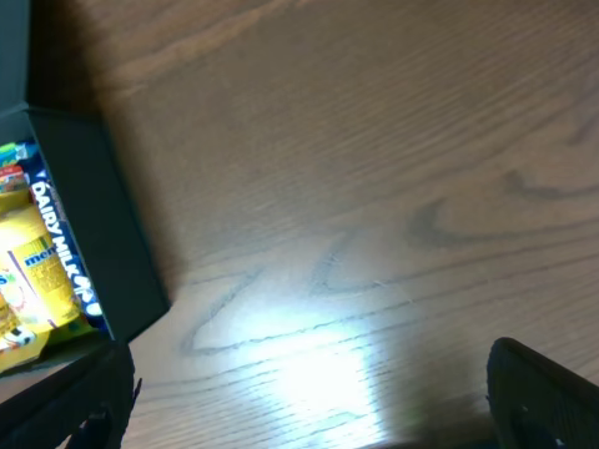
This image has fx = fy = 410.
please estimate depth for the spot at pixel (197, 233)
The depth is 14.0 inches.
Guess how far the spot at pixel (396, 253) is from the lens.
Approximately 13.0 inches.
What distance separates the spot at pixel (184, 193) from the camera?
The spot at pixel (184, 193) sits about 13.8 inches away.
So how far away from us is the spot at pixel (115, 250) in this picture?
The spot at pixel (115, 250) sits about 12.6 inches away.
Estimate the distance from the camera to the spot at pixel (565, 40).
It's about 11.2 inches away.
